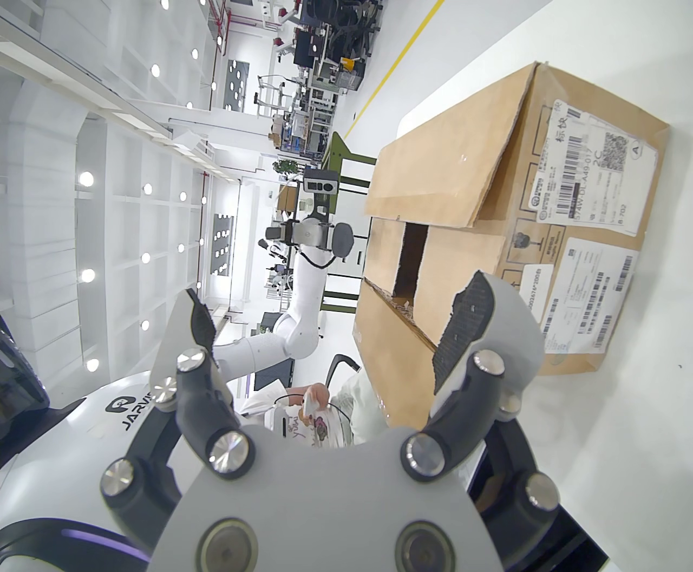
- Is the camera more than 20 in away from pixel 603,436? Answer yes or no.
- No
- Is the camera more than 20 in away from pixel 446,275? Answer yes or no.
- No
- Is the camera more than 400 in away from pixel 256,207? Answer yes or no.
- No
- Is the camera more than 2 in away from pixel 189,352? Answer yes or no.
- Yes
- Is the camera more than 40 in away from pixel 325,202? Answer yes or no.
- No
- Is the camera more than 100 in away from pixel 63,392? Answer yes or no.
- Yes
